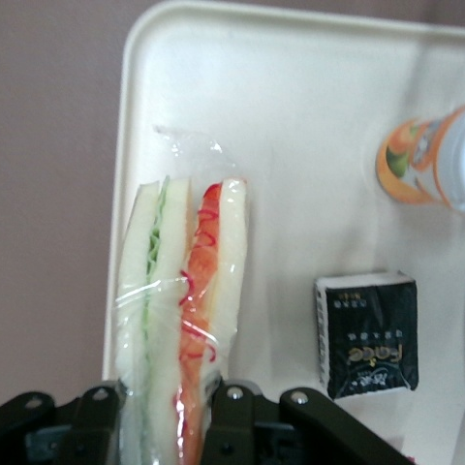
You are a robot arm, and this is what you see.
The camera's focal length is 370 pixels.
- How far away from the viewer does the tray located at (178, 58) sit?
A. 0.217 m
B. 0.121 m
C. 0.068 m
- A
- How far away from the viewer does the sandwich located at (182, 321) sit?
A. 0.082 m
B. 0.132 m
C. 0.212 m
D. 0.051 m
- B
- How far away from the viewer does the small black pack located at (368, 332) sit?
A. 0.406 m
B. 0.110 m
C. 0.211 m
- C
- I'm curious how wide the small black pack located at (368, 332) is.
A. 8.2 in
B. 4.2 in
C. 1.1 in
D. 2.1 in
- D
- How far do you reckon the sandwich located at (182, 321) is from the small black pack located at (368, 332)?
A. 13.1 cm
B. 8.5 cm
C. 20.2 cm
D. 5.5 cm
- A
